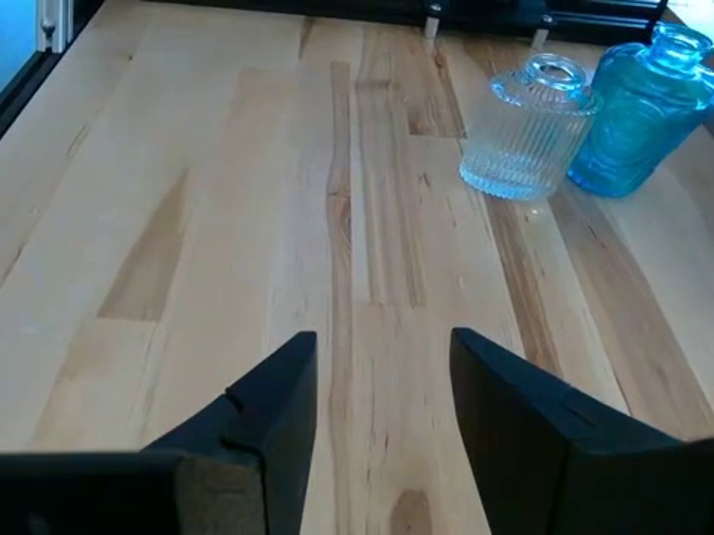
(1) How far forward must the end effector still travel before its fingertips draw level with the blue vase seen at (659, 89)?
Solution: 19.7 cm.
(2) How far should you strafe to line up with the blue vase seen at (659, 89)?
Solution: 17.3 cm to the right.
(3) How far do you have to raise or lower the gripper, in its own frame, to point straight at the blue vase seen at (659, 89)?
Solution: 5.5 cm up.
